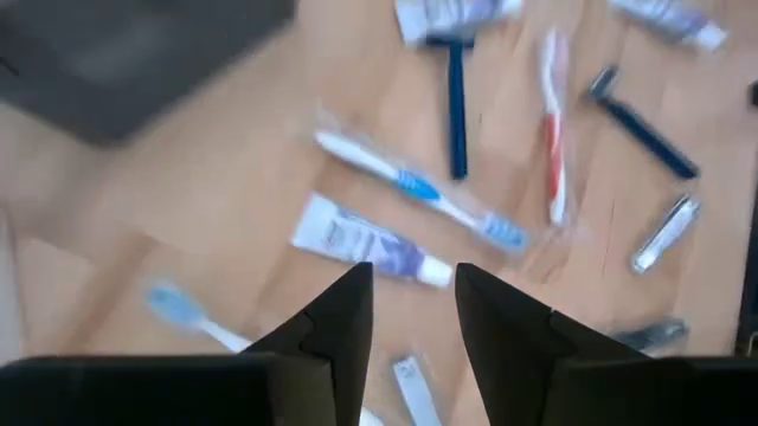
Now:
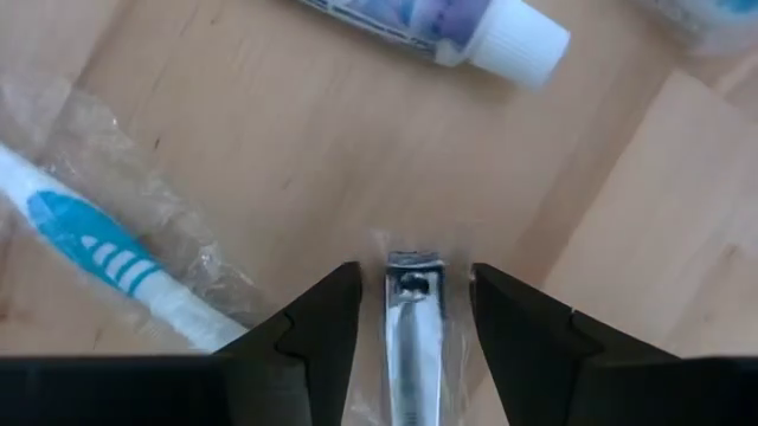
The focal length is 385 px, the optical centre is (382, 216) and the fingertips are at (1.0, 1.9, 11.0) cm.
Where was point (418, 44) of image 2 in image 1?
[400, 276]
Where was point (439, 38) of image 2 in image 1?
[405, 274]
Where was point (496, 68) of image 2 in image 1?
[427, 282]
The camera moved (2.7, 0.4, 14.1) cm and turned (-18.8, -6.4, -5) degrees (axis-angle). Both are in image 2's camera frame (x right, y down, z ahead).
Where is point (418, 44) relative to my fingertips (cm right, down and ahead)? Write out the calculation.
In image 1: (400, 276)
Lens distortion: small
With the camera's turn undone = (400, 276) rotated by (18.8, 6.4, 5) degrees = (444, 152)
Disparity in y = 152 - 44 = 108 px
Pixels from centre = 152 - 216 = -64 px
Depth = (focal length * move down - pixels from centre * move ahead) / disparity = (385 * 0.4 - (-64) * 14.1) / 108 = (154 - (-902.4)) / 108 = 1056.4 / 108 = 9.8 cm
Right of the camera = (x - centre x) * depth / focal length = (418 - 382) * 9.8 / 385 = 0.9 cm
Down from the camera = (y - centre y) * depth / focal length = (44 - 216) * 9.8 / 385 = -4.4 cm
From the fingertips = (right, down, depth) - fingertips = (0.9, -4.4, 9.8) - (1.0, 1.9, 11.0) = (-0.1, -6.3, -1.2) cm
Between the fingers? no
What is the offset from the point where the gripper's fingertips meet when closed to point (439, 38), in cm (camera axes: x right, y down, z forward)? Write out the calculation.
In image 1: (405, 274)
Lens distortion: small
With the camera's turn undone = (405, 274) rotated by (18.8, 6.4, 5) degrees = (449, 150)
Disparity in y = 150 - 38 = 112 px
Pixels from centre = 150 - 216 = -66 px
Depth = (focal length * move down - pixels from centre * move ahead) / disparity = (385 * 0.4 - (-66) * 14.1) / 112 = (154 - (-930.6)) / 112 = 1084.6 / 112 = 9.7 cm
Right of the camera = (x - centre x) * depth / focal length = (439 - 382) * 9.7 / 385 = 1.4 cm
Down from the camera = (y - centre y) * depth / focal length = (38 - 216) * 9.7 / 385 = -4.5 cm
From the fingertips = (right, down, depth) - fingertips = (1.4, -4.5, 9.7) - (1.0, 1.9, 11.0) = (0.4, -6.4, -1.3) cm
Between the fingers? no
